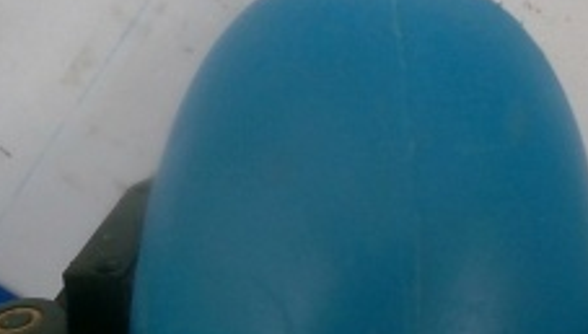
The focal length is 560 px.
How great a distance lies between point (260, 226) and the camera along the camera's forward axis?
73 mm

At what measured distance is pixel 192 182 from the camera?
79 millimetres

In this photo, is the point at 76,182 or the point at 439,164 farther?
the point at 76,182

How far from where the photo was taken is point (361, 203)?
2.88 inches

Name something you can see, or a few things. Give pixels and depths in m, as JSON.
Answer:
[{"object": "blue shoulder", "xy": [374, 216], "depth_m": 0.072}]

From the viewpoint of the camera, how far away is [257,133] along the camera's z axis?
79mm

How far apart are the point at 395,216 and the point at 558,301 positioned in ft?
0.079

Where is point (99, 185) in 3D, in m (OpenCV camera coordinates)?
(-0.079, 0.007, 0.224)

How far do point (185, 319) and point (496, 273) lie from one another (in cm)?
4.0

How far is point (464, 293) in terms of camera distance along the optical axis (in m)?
0.069

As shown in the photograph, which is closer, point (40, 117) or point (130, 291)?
point (130, 291)

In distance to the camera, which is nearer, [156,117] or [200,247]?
[200,247]

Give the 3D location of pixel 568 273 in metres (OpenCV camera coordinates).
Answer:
(0.037, 0.014, 0.076)

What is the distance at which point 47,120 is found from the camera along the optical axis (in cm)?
21.6

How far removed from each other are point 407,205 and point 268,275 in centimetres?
2.0

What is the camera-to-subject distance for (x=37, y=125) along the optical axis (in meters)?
0.217

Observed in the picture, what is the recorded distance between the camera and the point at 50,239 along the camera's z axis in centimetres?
23.0

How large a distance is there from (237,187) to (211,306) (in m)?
0.016
